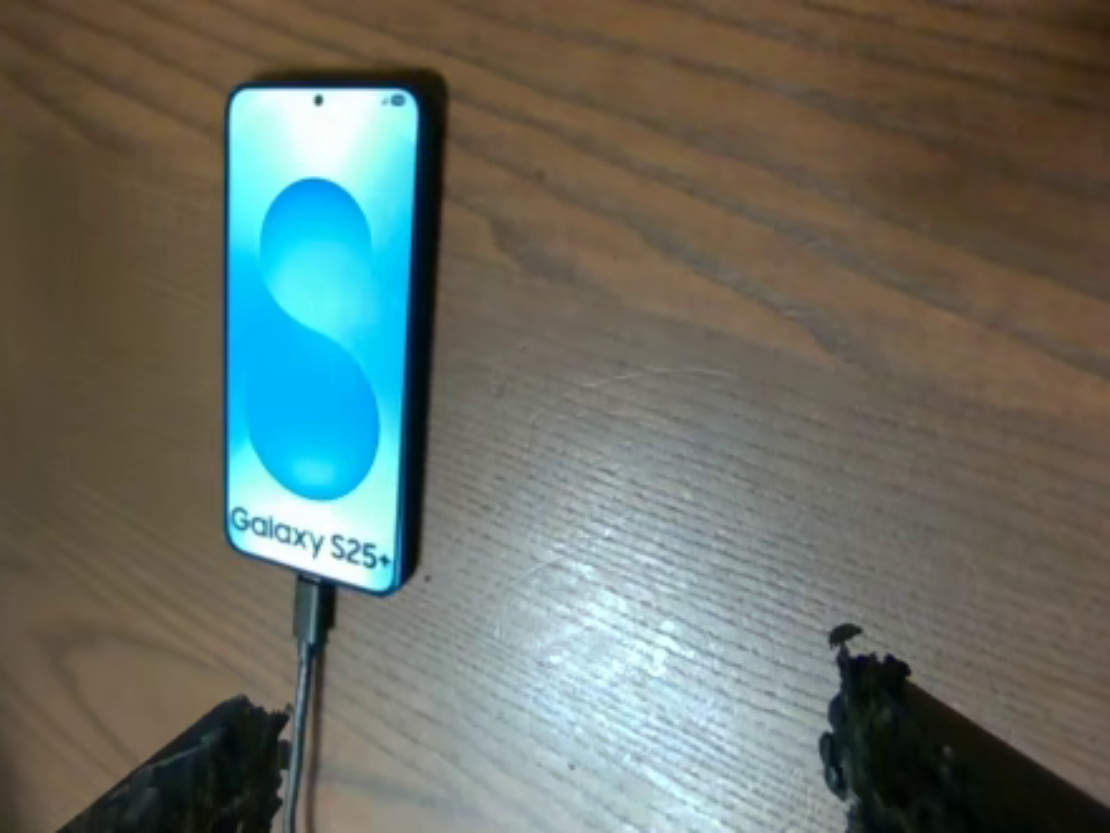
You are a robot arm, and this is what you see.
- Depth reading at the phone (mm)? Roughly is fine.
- 241mm
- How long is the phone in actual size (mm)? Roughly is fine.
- 157mm
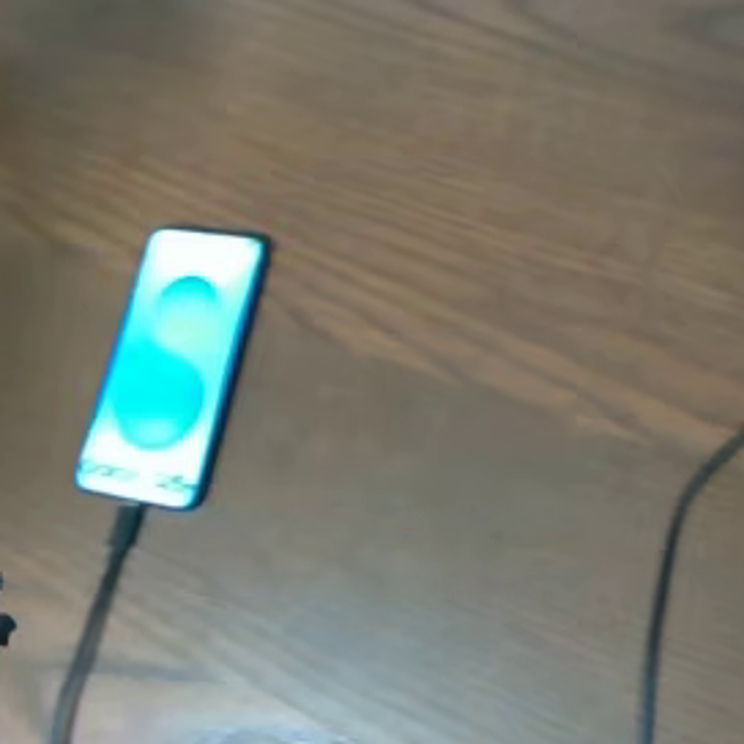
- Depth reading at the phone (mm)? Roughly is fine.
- 477mm
